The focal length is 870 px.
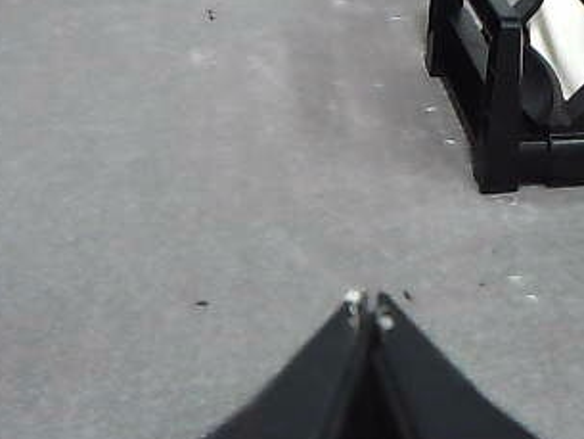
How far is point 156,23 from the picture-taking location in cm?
49.4

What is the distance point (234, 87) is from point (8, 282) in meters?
0.16

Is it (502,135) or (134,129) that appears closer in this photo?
(502,135)

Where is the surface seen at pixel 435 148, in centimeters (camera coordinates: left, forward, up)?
(-6.5, 38.8, 3.2)

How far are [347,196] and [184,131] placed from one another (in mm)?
89

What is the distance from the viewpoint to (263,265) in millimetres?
325

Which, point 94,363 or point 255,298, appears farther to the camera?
point 255,298

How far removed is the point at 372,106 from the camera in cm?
41.9

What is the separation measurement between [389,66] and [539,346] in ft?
0.68

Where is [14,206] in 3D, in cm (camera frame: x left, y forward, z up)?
(10.9, 35.7, 0.6)

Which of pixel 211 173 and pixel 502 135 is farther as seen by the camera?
pixel 211 173

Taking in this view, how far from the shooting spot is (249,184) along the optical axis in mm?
367

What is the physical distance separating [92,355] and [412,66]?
9.42 inches

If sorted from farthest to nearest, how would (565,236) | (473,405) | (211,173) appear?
(211,173) > (565,236) > (473,405)

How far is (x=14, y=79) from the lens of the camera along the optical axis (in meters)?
0.44

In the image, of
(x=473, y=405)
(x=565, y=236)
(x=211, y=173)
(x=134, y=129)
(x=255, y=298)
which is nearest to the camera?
(x=473, y=405)

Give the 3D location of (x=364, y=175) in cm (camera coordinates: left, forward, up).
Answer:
(-3.1, 37.2, 1.9)

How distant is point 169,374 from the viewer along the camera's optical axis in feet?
0.94

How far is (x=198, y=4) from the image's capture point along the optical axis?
51.4 centimetres

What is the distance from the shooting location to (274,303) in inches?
12.18

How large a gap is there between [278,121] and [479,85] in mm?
96

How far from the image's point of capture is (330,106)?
0.42m

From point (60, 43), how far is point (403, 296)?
0.26 meters
